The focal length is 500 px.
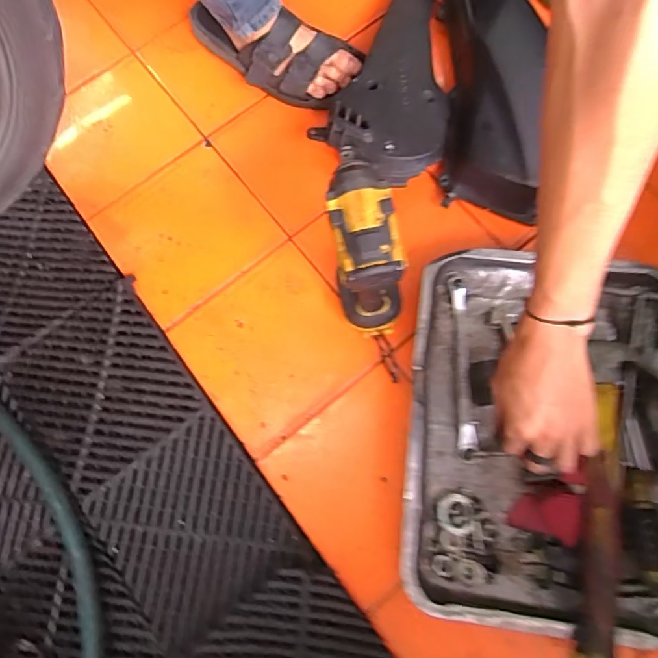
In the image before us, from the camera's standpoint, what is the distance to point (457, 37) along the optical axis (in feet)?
2.091

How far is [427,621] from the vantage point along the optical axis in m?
0.510

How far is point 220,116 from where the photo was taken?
2.683 feet

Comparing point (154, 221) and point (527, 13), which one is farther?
point (154, 221)

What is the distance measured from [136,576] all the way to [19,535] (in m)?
0.146

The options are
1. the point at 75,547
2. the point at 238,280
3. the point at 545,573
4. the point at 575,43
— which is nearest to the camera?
the point at 575,43

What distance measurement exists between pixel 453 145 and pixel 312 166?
18.8 centimetres

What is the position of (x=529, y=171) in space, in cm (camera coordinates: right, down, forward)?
(23.3, -18.3, 56.6)

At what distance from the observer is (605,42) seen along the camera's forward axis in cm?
24.3

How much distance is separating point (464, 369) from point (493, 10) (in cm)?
44.5

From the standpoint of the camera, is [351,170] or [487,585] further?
[487,585]

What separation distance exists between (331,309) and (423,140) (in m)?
0.243

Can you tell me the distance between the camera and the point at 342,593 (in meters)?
0.526

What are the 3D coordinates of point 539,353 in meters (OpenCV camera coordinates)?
(0.172, 0.019, 0.400)

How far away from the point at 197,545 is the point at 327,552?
0.144 meters

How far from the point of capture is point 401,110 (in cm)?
62.9

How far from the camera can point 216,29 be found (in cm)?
71.7

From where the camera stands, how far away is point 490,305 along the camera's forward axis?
591 mm

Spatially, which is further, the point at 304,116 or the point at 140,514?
the point at 304,116

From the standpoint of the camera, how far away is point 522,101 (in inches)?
22.52

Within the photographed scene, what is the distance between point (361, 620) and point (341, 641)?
27 millimetres

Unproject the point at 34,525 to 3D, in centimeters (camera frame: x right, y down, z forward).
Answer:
(-33.3, 22.2, 58.6)

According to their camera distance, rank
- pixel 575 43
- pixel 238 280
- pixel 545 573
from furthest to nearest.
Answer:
1. pixel 238 280
2. pixel 545 573
3. pixel 575 43
